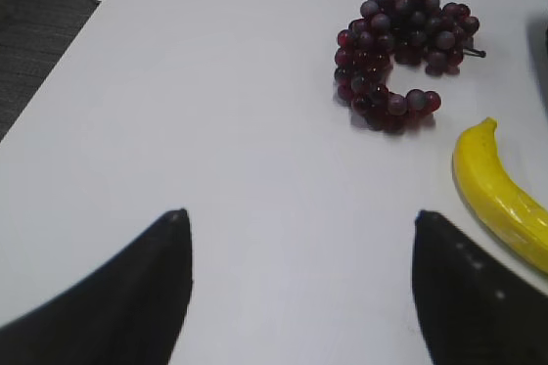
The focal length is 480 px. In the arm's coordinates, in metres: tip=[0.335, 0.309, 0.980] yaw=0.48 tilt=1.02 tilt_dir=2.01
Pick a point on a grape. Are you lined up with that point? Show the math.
Grape: at (370, 9)
Spot straight below the gripper: below the image
Gap right in the image ~ 0.086 m
Gap up in the image ~ 0.335 m
Image right, in the arm's axes = (cos(yaw), sin(yaw)) = (cos(0.48), sin(0.48)) = (0.887, 0.462)
Image up, in the arm's axes = (-sin(yaw), cos(yaw)) = (-0.462, 0.887)
Move = gap right * image right + gap up * image up = 0.086 * (0.887, 0.462) + 0.335 * (-0.462, 0.887) = (-0.078, 0.337) m
Goal = tip + move = (0.335, 0.309) + (-0.078, 0.337) = (0.257, 0.646) m
Distance to move = sqrt((-0.078)**2 + 0.337**2) = 0.346 m
Lined up (within 0.02 m)? 0.346 >= 0.02, so no
